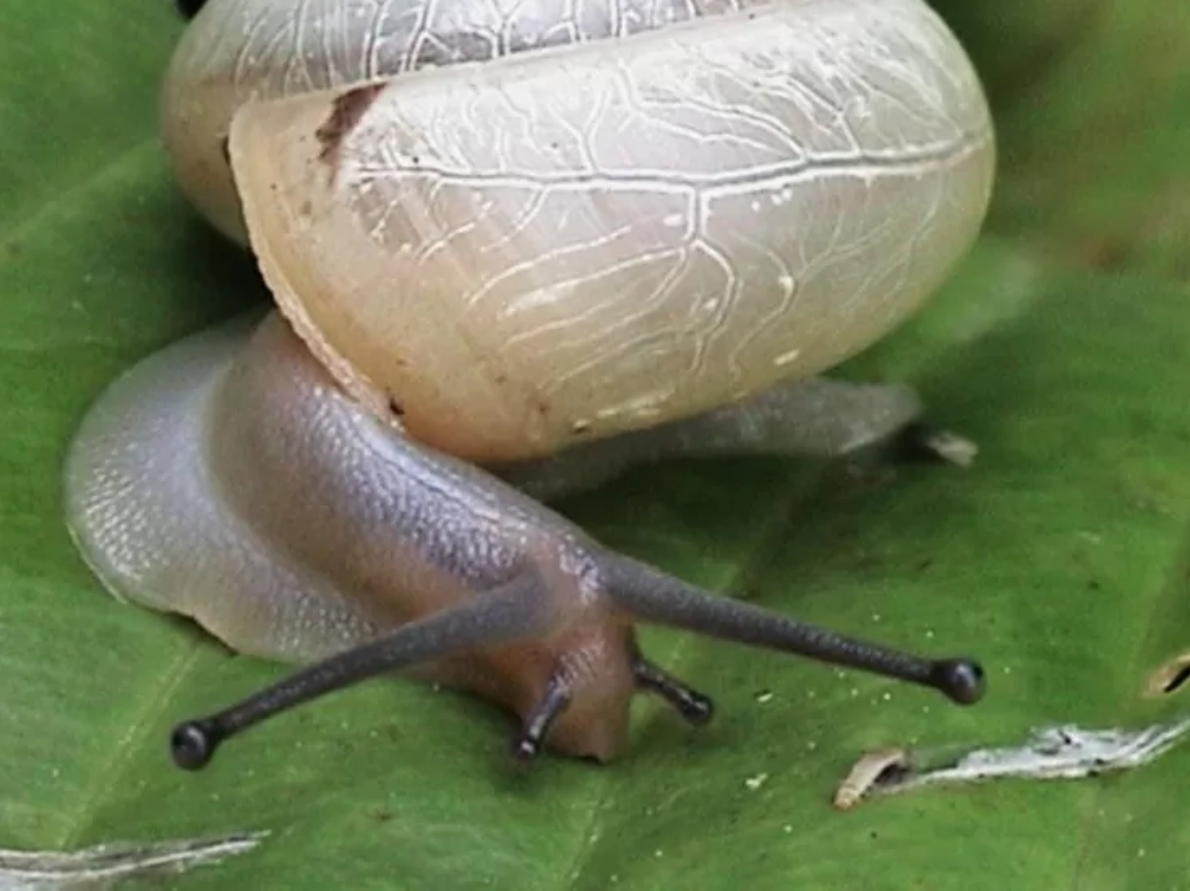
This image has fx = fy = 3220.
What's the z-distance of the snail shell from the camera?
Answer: About 6.4 cm.
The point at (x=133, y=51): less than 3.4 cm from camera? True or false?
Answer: False.
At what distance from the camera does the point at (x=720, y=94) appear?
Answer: About 6.5 cm.
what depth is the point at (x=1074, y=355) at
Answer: About 7.2 cm.
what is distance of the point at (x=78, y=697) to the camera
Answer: About 6.2 cm.
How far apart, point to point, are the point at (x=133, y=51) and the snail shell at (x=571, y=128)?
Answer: About 1.4 cm.
